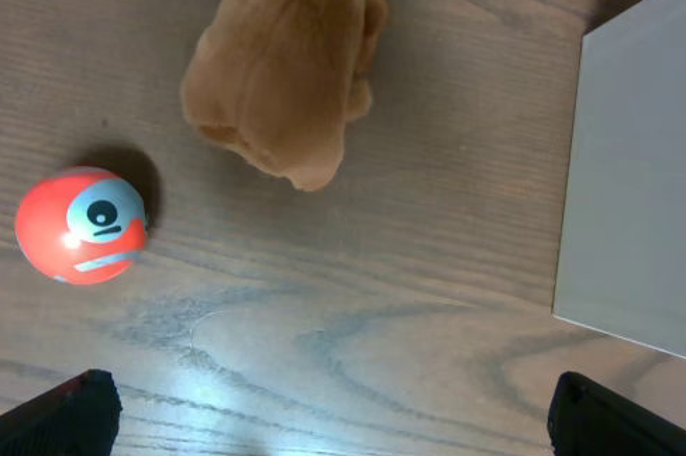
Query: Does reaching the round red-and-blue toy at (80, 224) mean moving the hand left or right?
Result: left
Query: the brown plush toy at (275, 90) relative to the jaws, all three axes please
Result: left: 2.3 centimeters; up: 4.0 centimeters; forward: 13.7 centimeters
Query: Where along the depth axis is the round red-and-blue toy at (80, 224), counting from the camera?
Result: roughly 20.7 centimeters
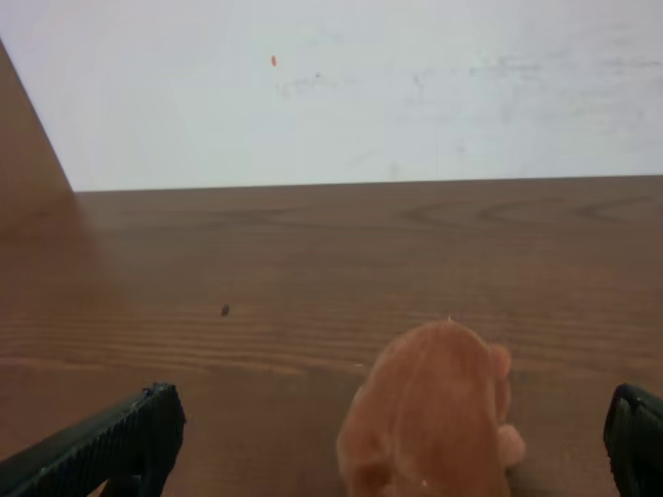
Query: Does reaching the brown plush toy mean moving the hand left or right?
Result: right
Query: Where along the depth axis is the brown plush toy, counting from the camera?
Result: roughly 19.9 centimeters
